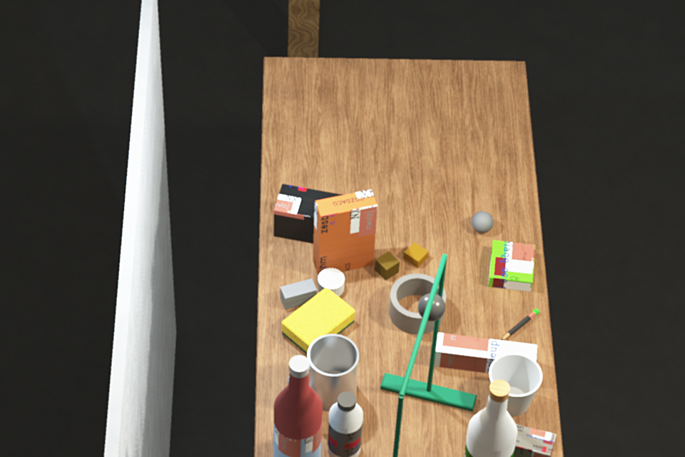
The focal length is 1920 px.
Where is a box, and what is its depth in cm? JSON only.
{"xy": [344, 231], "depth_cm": 329.7}
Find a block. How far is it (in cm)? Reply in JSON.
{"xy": [297, 293], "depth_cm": 330.9}
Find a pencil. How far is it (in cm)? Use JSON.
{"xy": [521, 323], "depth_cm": 331.2}
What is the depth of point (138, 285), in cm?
324.9
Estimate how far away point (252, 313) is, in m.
4.465
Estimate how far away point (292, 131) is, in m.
3.593
